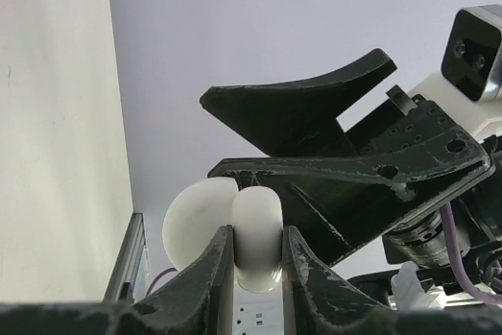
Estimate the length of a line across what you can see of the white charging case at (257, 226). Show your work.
Actual size ≈ 4.2 cm
Endpoints: (257, 186), (257, 292)
Size in pixels = 292 − 186 = 106 px
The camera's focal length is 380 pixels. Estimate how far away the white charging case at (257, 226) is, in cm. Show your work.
Distance = focal length × actual size ÷ size in pixels = 380 × 4.2 ÷ 106 = 15.1 cm
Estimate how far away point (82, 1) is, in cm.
44.1
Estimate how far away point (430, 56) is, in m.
0.759
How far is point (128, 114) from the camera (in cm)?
71.4
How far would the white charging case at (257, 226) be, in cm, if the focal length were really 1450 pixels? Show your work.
Distance = focal length × actual size ÷ size in pixels = 1450 × 4.2 ÷ 106 = 57.5 cm
